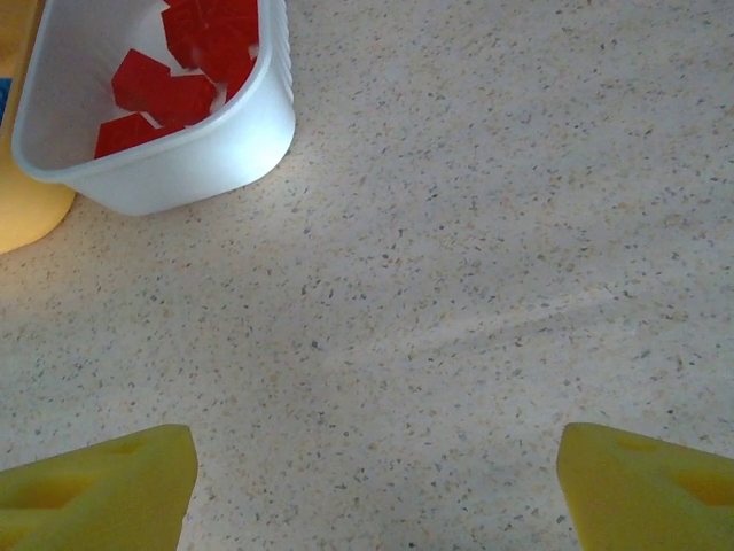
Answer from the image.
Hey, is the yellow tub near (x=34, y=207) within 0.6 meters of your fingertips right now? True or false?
true
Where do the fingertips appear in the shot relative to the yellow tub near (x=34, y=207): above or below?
below
